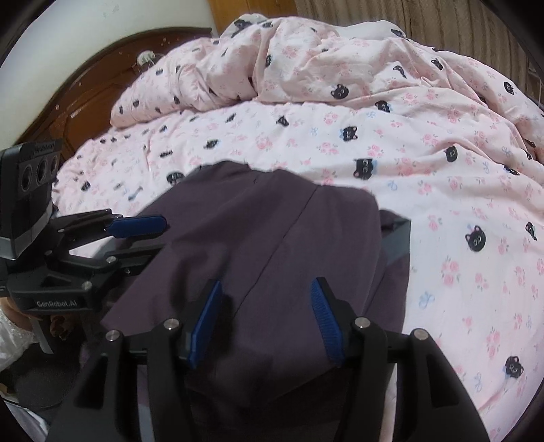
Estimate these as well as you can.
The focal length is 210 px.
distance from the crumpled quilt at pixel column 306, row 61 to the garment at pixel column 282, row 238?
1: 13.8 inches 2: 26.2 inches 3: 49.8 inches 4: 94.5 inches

1

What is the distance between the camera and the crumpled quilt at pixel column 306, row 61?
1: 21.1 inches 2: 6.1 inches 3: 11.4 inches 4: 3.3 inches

3

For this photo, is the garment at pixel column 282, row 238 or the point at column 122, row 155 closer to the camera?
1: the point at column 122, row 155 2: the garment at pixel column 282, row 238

2

